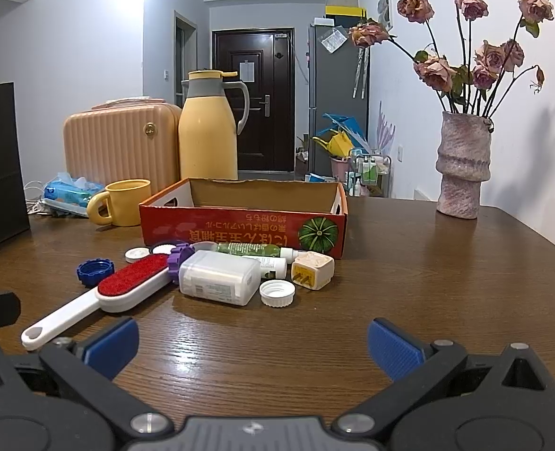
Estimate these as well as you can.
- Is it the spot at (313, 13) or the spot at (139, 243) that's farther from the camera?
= spot at (313, 13)
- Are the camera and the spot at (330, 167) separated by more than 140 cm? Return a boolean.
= true
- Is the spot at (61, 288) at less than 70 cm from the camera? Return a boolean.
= true
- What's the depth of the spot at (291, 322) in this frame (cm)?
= 37.1
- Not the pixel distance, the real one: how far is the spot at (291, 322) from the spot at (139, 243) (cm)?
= 33.6
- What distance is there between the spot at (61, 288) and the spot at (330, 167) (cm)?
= 305.5
